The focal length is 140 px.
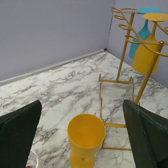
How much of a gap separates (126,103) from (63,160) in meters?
0.35

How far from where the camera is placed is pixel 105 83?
68.2 centimetres

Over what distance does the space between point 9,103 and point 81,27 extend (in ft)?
1.70

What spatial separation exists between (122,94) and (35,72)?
0.44 m

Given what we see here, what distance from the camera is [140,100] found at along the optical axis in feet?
2.00

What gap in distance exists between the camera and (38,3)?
56.7 cm

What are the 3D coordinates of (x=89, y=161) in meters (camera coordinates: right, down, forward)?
(0.018, 0.221, 0.396)

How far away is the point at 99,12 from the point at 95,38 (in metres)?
0.15

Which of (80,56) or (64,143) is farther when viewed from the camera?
(80,56)

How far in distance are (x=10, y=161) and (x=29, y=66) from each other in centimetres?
66.1

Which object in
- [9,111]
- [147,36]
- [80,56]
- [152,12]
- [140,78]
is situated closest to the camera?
[152,12]

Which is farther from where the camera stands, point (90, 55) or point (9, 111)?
point (90, 55)

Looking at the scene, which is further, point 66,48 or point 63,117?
point 66,48

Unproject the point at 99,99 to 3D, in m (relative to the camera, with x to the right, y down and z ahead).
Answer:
(0.066, 0.067, 0.596)

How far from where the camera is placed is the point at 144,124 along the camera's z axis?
0.09m

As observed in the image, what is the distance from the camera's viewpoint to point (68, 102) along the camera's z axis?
1.874ft

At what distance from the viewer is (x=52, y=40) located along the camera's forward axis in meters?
0.70

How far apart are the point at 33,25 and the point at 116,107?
1.612 ft

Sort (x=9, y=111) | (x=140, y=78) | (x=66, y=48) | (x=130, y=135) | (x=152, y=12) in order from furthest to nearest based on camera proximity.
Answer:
(x=66, y=48) > (x=140, y=78) > (x=9, y=111) > (x=152, y=12) > (x=130, y=135)

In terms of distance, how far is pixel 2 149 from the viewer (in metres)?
0.08

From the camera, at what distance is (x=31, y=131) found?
12.4 cm

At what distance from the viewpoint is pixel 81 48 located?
846mm

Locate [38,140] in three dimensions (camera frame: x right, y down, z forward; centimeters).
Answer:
(-14.2, 17.9, 44.2)
